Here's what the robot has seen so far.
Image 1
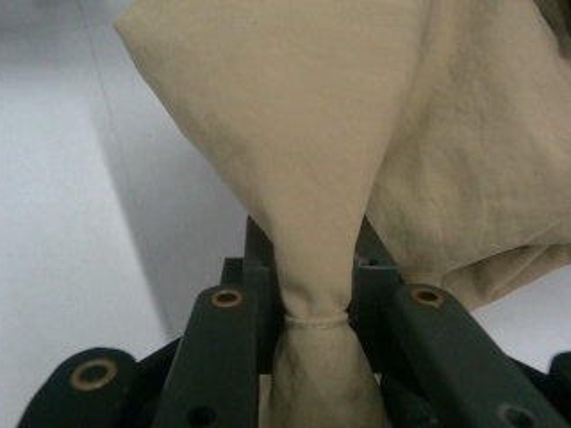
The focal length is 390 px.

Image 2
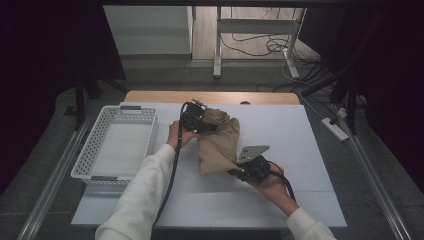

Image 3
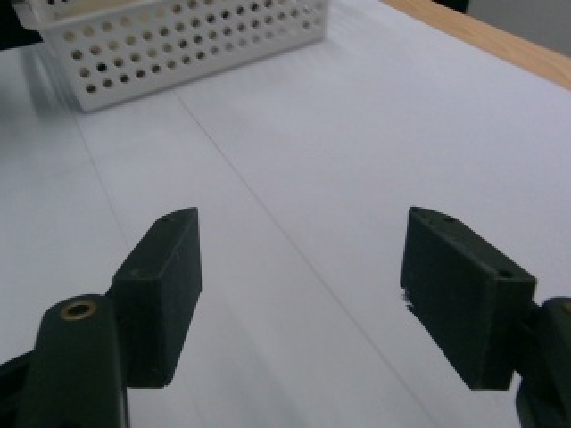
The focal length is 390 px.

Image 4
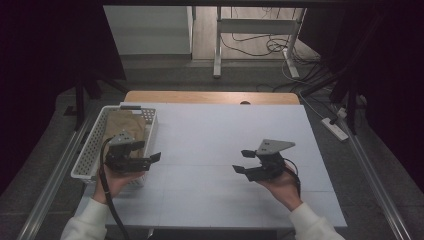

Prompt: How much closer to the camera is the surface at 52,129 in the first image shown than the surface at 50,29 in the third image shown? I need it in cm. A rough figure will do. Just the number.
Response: 10

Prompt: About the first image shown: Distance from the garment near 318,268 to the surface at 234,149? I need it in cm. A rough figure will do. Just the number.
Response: 3

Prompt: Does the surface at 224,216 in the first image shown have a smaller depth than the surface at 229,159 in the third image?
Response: yes

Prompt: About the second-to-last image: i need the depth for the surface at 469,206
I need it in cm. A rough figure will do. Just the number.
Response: 27

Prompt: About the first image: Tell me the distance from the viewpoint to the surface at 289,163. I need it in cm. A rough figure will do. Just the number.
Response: 8

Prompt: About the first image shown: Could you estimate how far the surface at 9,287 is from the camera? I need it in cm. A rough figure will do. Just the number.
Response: 15

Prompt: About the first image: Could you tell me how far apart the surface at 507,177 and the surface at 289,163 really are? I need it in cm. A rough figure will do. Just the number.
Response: 6

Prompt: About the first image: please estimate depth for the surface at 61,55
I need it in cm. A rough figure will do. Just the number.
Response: 22

